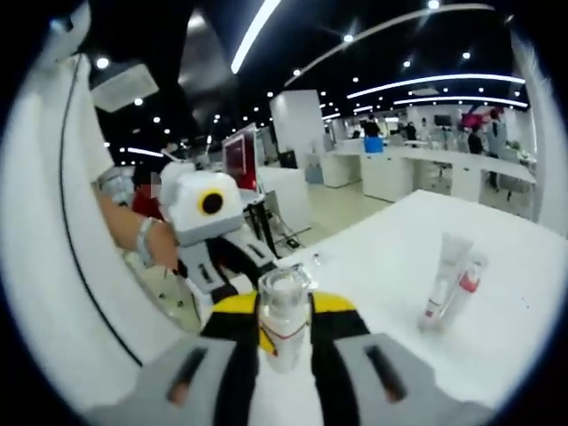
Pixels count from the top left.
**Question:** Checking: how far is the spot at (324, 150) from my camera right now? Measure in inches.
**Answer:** Around 147.5 inches.

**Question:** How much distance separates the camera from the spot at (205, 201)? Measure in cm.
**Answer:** I'd say 15.8 centimetres.

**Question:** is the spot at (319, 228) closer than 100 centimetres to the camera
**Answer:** no

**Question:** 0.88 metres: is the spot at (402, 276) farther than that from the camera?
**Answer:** no

